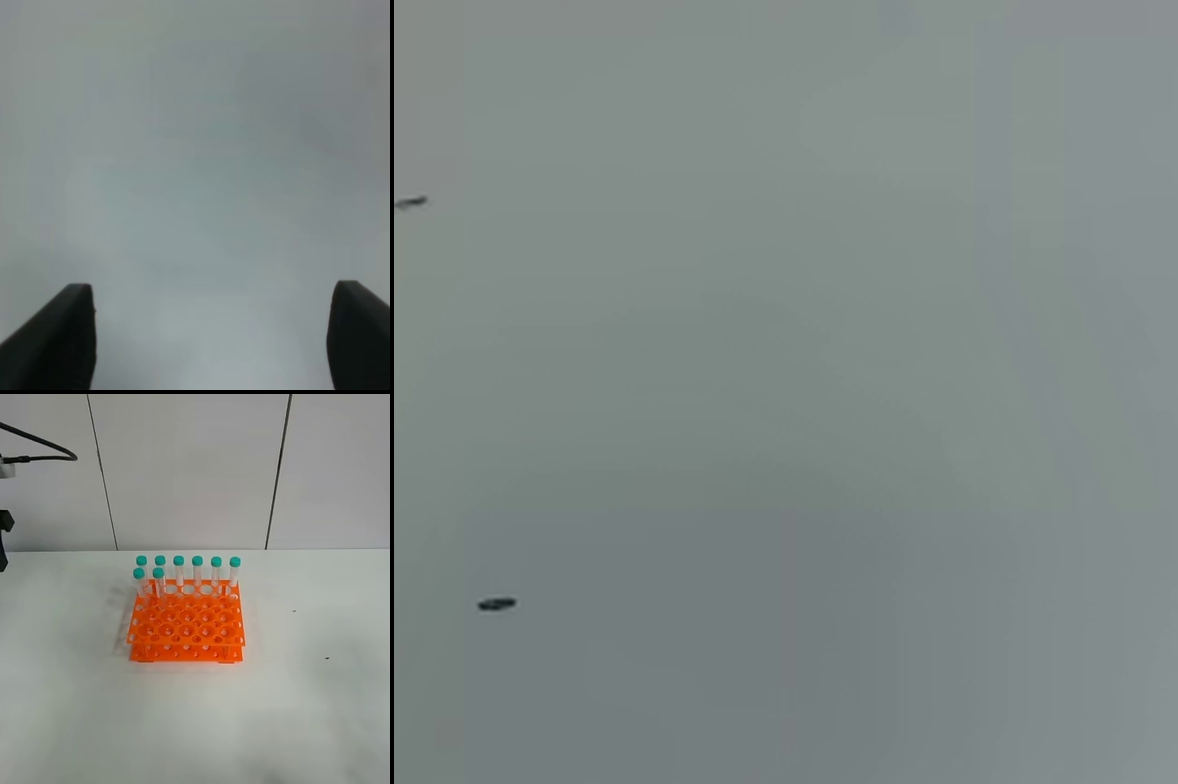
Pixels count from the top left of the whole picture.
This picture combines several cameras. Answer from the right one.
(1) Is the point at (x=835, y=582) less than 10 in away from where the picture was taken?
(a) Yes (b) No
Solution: b
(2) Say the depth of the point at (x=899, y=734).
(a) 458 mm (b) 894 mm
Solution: a
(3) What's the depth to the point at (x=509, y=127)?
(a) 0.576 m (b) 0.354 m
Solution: a
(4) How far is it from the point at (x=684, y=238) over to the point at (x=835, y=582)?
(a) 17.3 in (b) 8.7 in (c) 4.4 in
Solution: c
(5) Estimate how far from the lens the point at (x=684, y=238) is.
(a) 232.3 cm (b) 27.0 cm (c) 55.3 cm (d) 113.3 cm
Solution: c
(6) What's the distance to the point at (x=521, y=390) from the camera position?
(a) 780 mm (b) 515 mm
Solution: b
